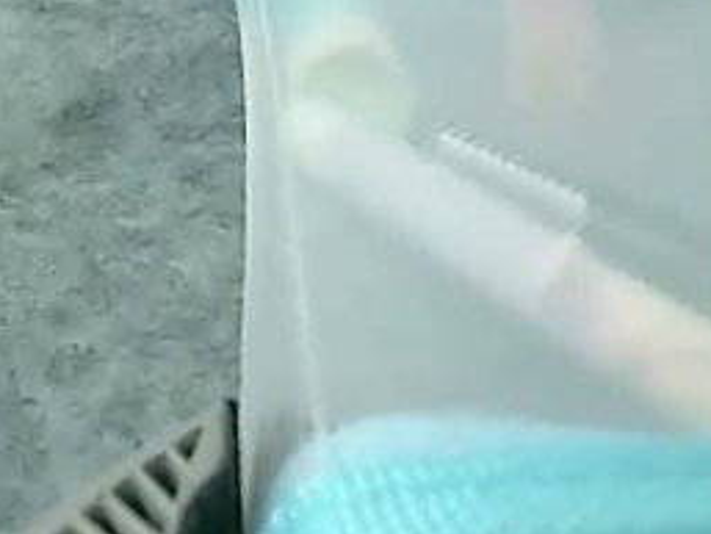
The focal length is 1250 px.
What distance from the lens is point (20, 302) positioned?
9.17 inches

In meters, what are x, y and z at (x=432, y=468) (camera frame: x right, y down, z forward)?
(0.006, 0.017, 0.103)

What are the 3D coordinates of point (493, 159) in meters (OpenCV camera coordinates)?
(0.026, -0.020, 0.233)

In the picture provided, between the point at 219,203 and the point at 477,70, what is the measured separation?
2.30 inches

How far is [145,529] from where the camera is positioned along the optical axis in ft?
0.349

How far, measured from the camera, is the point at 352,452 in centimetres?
10.6

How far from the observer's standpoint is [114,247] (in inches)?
9.45

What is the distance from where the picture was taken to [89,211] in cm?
24.5

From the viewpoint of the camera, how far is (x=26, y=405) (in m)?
0.221

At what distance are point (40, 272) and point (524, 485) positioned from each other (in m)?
0.153

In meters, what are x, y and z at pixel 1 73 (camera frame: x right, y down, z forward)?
(-0.075, -0.041, 0.265)

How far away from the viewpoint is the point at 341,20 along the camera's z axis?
26.2 centimetres

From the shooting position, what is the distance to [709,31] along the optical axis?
0.261 metres

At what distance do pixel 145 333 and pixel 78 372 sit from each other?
0.53 inches

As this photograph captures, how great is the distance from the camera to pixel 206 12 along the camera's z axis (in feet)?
0.903
